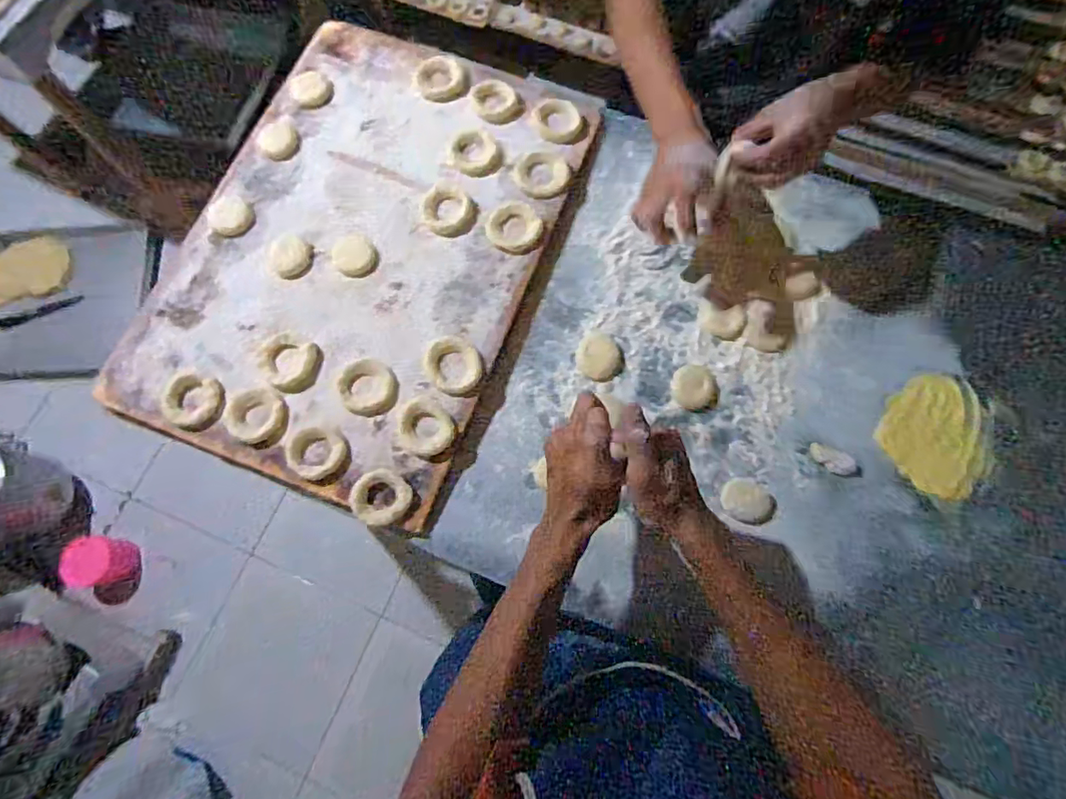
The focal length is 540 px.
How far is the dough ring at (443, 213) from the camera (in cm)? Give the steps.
Edge pixels: (420, 211), (477, 211)
True size ≈ 7.0 cm
Size in pixels = 477 - 420 = 57 px
Distance = focal length * true size / size in pixels = 540 * 7.0 / 57 = 66.3 cm
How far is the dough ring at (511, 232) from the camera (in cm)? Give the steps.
Edge pixels: (484, 228), (545, 228)
True size ≈ 7.5 cm
Size in pixels = 545 - 484 = 61 px
Distance = focal length * true size / size in pixels = 540 * 7.5 / 61 = 66.4 cm
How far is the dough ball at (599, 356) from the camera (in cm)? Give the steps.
Edge pixels: (598, 330), (598, 382)
True size ≈ 6.2 cm
Size in pixels = 382 - 330 = 52 px
Distance = focal length * true size / size in pixels = 540 * 6.2 / 52 = 64.4 cm
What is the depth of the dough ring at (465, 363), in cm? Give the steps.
Edge pixels: (423, 366), (485, 366)
True size ≈ 7.0 cm
Size in pixels = 485 - 423 = 62 px
Distance = focal length * true size / size in pixels = 540 * 7.0 / 62 = 61.0 cm
